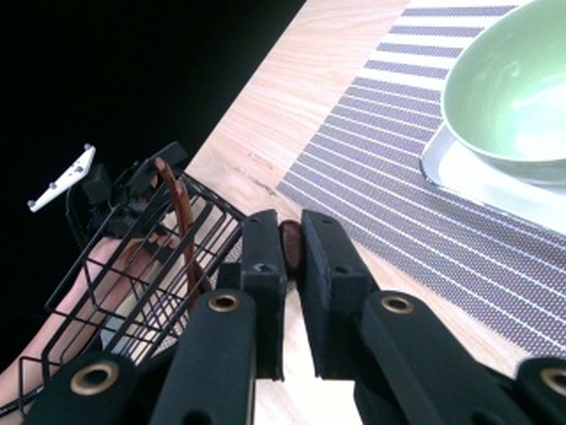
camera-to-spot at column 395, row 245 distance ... 31.2 centimeters
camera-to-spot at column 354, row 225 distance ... 34.3 centimeters
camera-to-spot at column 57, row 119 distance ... 99.3 centimeters
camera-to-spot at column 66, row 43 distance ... 92.6 centimeters
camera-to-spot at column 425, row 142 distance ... 33.7 centimeters
